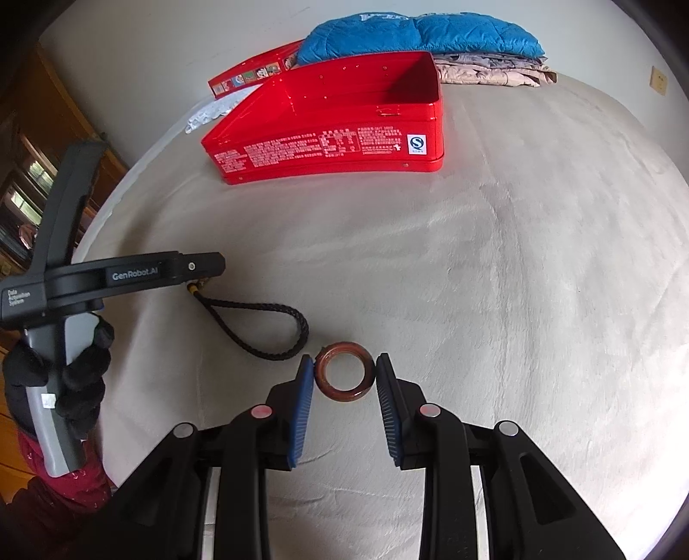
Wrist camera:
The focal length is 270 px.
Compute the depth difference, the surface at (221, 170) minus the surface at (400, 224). 2.7 in.
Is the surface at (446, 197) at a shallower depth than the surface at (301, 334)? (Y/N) N.
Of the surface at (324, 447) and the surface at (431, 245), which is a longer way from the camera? The surface at (431, 245).
